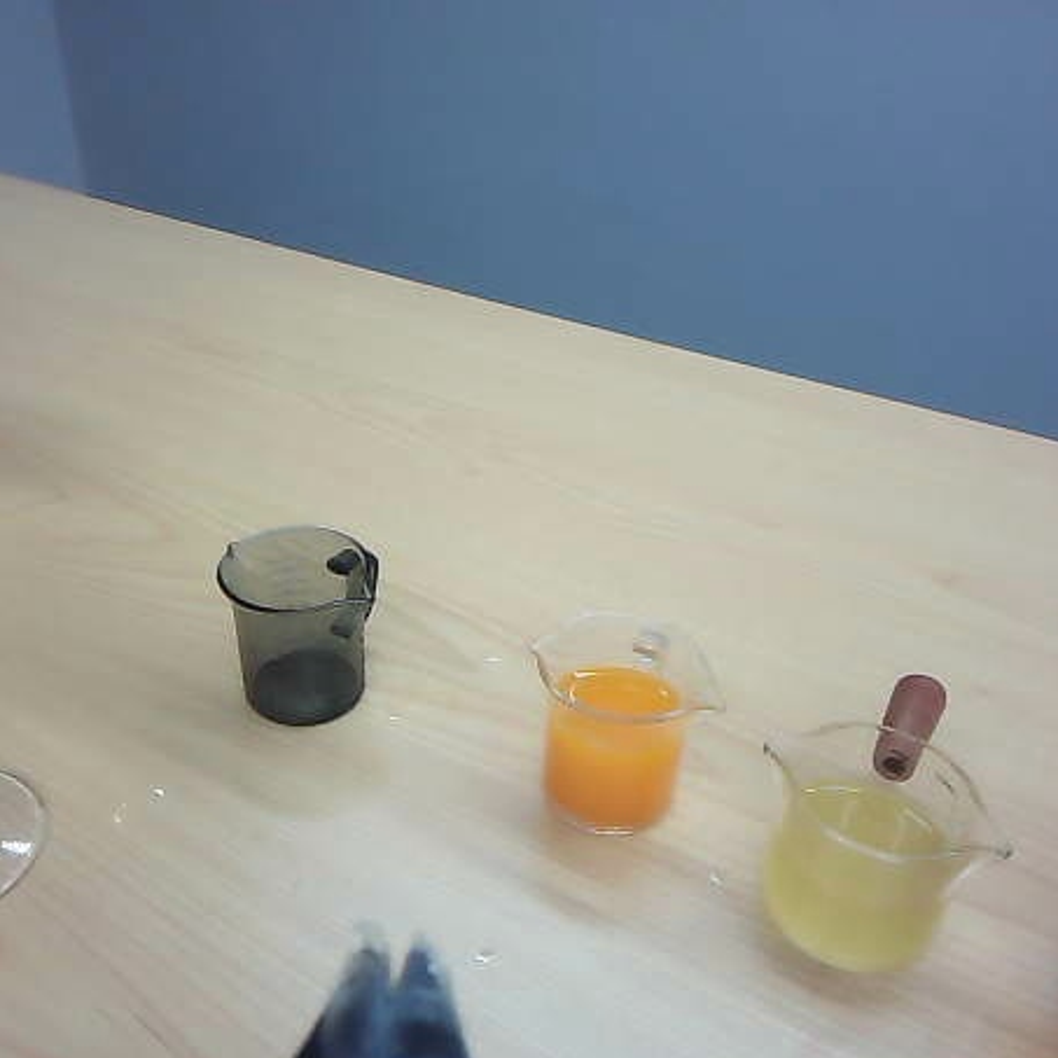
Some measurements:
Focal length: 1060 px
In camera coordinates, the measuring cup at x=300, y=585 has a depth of 17.5 in.
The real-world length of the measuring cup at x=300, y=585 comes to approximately 3.2 in.
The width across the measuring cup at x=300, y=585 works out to 1.9 in.
